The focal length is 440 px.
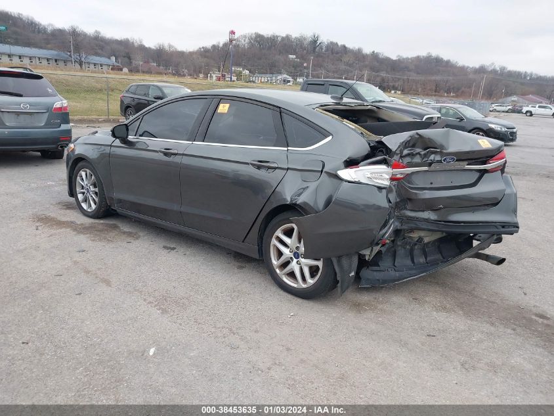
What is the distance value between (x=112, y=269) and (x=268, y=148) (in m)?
1.85

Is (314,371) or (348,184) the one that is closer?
(314,371)

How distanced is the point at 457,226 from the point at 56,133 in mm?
7455

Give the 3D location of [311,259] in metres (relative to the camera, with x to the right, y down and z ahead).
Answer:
(0.28, 0.42, 3.53)

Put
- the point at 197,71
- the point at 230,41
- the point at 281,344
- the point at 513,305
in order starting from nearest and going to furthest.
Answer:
the point at 281,344 < the point at 513,305 < the point at 230,41 < the point at 197,71

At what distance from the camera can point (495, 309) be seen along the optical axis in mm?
3613

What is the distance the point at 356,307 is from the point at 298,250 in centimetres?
66

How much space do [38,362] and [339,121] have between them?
281cm

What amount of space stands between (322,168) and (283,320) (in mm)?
1200

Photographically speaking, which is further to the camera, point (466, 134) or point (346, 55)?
point (346, 55)

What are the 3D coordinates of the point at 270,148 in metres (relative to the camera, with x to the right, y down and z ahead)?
(-0.06, -0.51, 3.74)

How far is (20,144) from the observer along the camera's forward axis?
25.5 ft

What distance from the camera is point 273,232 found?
12.2 feet

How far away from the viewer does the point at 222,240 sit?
4.11 meters

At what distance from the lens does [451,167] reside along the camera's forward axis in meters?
3.53

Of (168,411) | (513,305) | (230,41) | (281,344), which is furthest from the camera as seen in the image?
(230,41)

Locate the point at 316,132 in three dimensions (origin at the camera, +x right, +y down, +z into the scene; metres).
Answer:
(0.32, -0.62, 3.59)

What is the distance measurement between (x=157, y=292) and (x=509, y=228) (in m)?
3.05

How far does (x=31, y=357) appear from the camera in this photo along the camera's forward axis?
276cm

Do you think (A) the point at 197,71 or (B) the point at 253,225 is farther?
(A) the point at 197,71

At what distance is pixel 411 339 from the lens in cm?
312

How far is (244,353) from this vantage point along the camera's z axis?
2.88 meters

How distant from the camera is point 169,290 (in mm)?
3712
